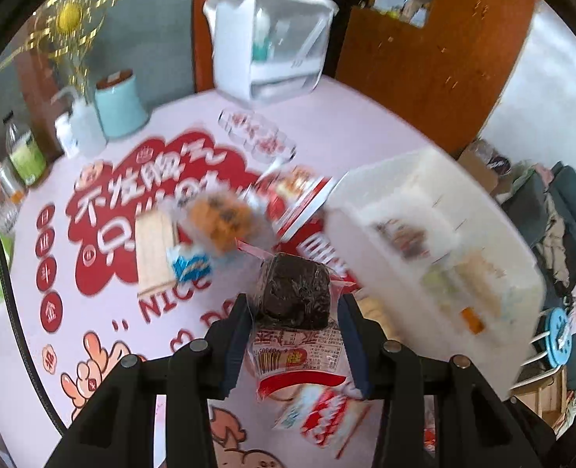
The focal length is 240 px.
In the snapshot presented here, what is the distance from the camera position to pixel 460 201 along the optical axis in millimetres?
330

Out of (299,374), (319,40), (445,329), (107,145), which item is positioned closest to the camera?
(299,374)

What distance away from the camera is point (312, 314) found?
130 millimetres

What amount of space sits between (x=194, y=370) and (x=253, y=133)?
44.9 centimetres

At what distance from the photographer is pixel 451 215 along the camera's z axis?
35.7cm

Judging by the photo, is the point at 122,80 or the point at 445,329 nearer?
the point at 445,329

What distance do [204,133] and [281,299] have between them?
16.47 inches

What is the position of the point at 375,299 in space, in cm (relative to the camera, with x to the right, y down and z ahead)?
(9.5, 7.1, 24.6)

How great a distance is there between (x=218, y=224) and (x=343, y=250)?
148mm

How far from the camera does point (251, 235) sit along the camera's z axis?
0.868ft

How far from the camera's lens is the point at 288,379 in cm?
12.1

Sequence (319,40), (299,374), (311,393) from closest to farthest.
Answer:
(299,374)
(311,393)
(319,40)

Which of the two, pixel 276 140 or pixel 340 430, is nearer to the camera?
pixel 340 430

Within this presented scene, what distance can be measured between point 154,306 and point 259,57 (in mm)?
503

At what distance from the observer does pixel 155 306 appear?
9.47 inches

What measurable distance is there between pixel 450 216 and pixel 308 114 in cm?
38.1

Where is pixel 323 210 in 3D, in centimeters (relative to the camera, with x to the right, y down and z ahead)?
(5.1, -3.4, 34.8)

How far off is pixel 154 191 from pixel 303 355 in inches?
13.04

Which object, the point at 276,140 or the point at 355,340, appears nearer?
the point at 355,340

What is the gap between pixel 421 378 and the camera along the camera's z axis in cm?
5.8

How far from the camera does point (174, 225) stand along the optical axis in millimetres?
290

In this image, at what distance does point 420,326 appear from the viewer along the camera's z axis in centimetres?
20.5

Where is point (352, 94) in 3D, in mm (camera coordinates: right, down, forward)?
(196, -431, 636)
